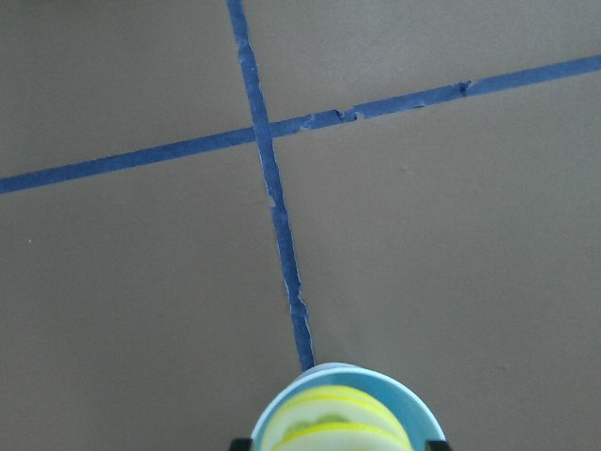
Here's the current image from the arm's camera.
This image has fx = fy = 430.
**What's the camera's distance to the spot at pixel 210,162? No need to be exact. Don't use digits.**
Twenty-seven centimetres

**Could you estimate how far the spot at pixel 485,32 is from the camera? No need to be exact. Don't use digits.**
Twenty-eight centimetres

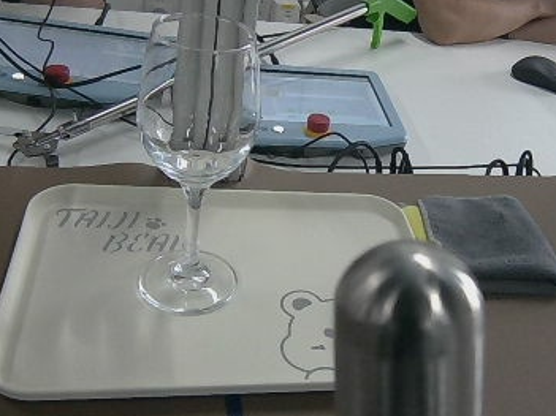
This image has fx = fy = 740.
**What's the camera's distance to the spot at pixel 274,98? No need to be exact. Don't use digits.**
One hundred one centimetres

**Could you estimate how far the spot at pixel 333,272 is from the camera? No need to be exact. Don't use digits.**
Fifty-eight centimetres

